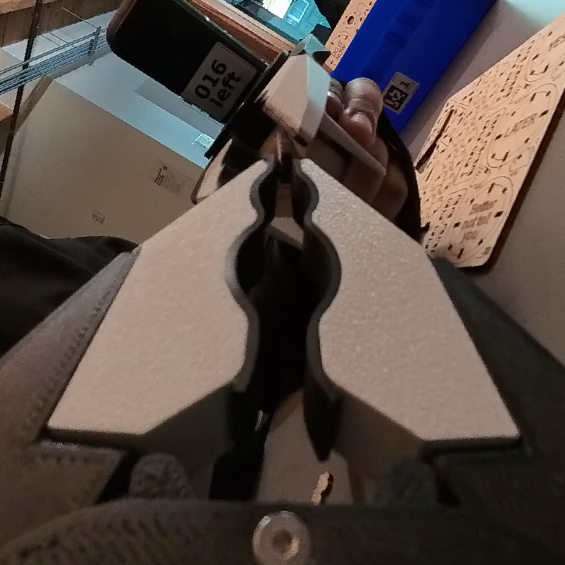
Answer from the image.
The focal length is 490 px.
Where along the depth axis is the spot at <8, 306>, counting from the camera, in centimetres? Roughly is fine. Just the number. 39
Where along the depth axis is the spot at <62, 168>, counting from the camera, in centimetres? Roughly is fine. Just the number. 471
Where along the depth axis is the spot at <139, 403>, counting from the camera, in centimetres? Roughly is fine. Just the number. 7
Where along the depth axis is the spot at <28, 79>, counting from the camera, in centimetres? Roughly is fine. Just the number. 399
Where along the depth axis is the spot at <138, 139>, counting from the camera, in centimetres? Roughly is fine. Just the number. 449
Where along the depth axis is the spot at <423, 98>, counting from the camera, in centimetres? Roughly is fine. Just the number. 52
